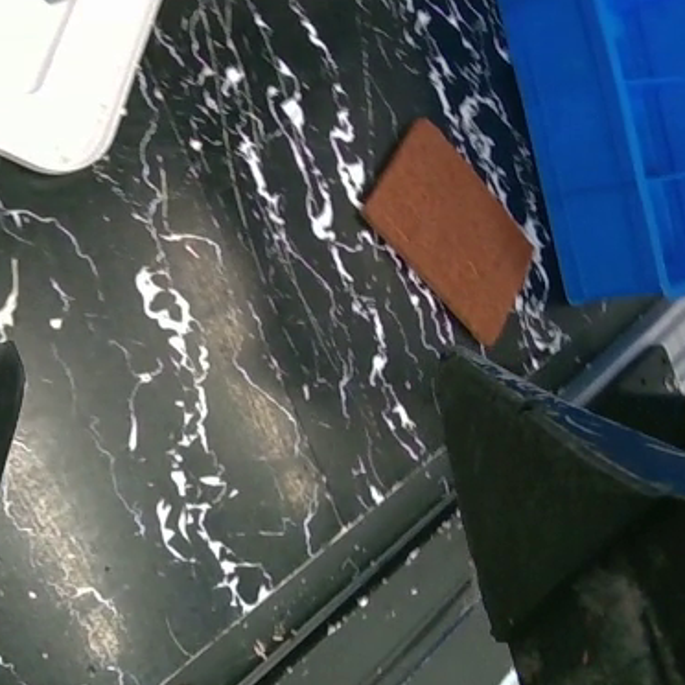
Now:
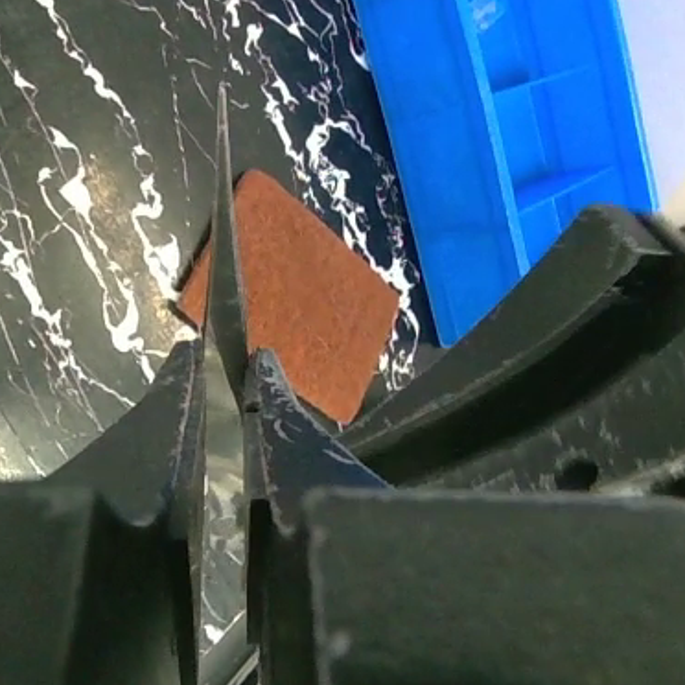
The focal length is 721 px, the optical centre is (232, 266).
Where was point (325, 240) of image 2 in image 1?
[475, 185]
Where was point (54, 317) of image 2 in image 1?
[273, 199]
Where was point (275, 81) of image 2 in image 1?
[437, 57]
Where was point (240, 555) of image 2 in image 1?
[400, 434]
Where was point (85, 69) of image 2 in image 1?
[303, 21]
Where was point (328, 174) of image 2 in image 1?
[477, 138]
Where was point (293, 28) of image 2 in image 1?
[453, 20]
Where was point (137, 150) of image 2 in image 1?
[336, 88]
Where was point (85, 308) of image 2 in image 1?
[294, 198]
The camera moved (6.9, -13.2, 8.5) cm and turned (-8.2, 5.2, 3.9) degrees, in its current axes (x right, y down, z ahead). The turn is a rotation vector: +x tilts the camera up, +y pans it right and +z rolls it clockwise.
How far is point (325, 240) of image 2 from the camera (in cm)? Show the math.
Match in image 1: (475, 185)
Lens distortion: small
Without the rotation = (475, 185) rotated by (8.2, -5.2, -3.9) degrees = (400, 67)
Disparity in y = 67 - 240 = -173 px
Pixels from centre = 67 - 266 = -199 px
Depth = (focal length × move down - pixels from centre × move ahead) / disparity = (721 × (-13.2) - (-199) × 8.5) / (-173) = (-9517.2 - (-1691.5)) / (-173) = -7825.7 / (-173) = 45.2 cm
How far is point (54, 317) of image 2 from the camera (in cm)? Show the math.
Match in image 1: (273, 199)
Lens distortion: small
Without the rotation = (273, 199) rotated by (8.2, -5.2, -3.9) degrees = (199, 92)
Disparity in y = 92 - 317 = -225 px
Pixels from centre = 92 - 266 = -174 px
Depth = (focal length × move down - pixels from centre × move ahead) / disparity = (721 × (-13.2) - (-174) × 8.5) / (-225) = (-9517.2 - (-1479)) / (-225) = -8038.2 / (-225) = 35.7 cm
